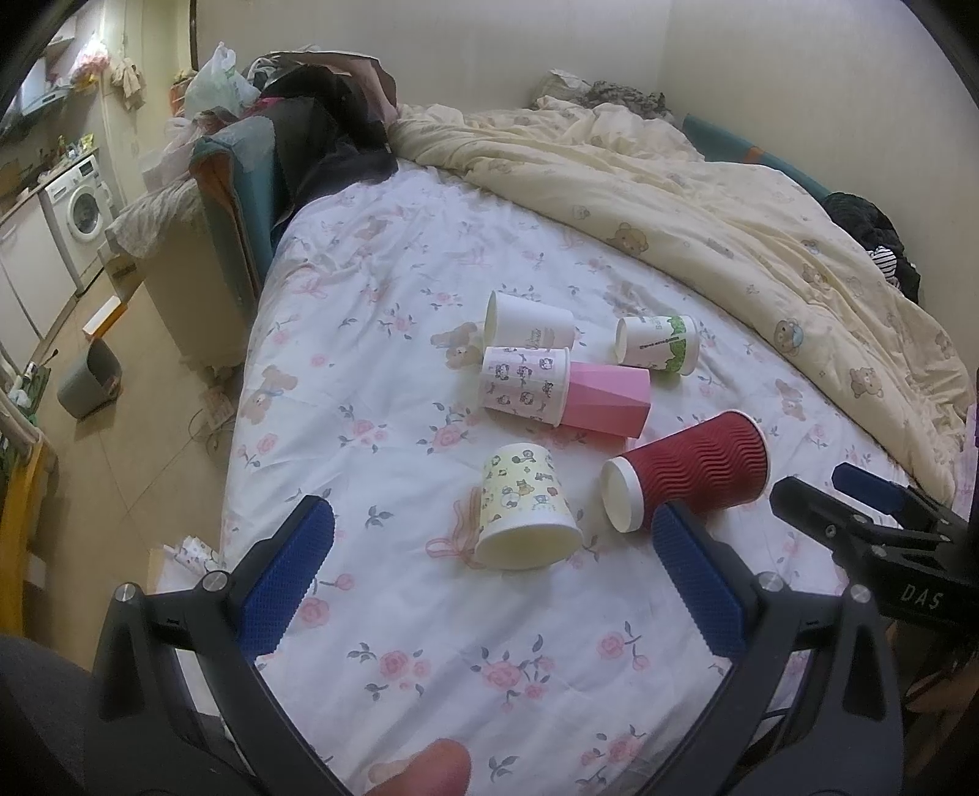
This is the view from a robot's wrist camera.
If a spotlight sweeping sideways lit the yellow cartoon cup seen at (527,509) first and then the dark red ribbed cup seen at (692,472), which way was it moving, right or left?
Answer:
right
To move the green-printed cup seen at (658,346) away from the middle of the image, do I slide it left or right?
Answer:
right
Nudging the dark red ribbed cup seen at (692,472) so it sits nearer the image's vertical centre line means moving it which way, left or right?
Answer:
left
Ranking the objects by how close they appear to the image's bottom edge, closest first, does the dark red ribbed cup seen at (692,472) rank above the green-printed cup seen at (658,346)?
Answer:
yes
